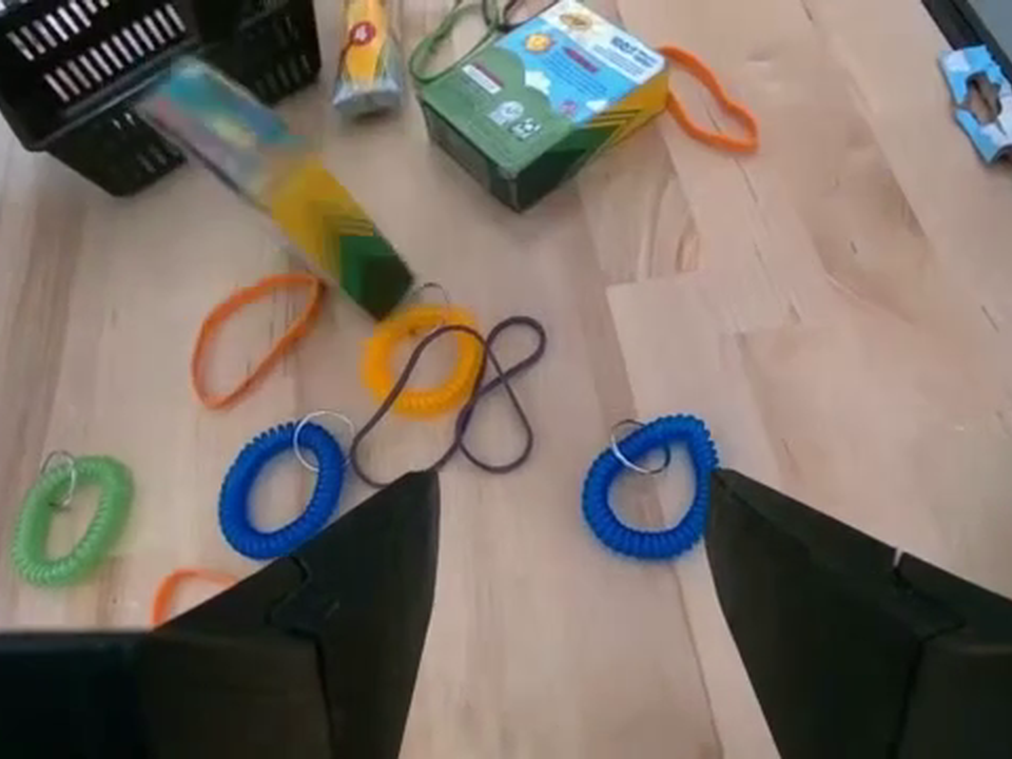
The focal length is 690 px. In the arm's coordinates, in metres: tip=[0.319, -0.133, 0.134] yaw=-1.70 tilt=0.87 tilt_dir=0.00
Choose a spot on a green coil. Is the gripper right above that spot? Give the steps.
Green coil: at (102, 473)
Going straight down, the gripper lands at: (607, 645)
Gap right in the image ≈ -0.203 m
Gap up in the image ≈ 0.068 m
Image right, in the arm's axes = (cos(yaw), sin(yaw)) = (cos(-1.70), sin(-1.70)) = (-0.129, -0.992)
Image up, in the arm's axes = (-sin(yaw), cos(yaw)) = (0.992, -0.129)
Move = gap right * image right + gap up * image up = -0.203 * (-0.129, -0.992) + 0.068 * (0.992, -0.129) = (0.094, 0.193) m
Goal = tip + move = (0.319, -0.133) + (0.094, 0.193) = (0.413, 0.060) m
Distance to move = sqrt(0.094^2 + 0.193^2) = 0.215 m
Lined up (within 0.02 m)? 0.215 >= 0.02, so no
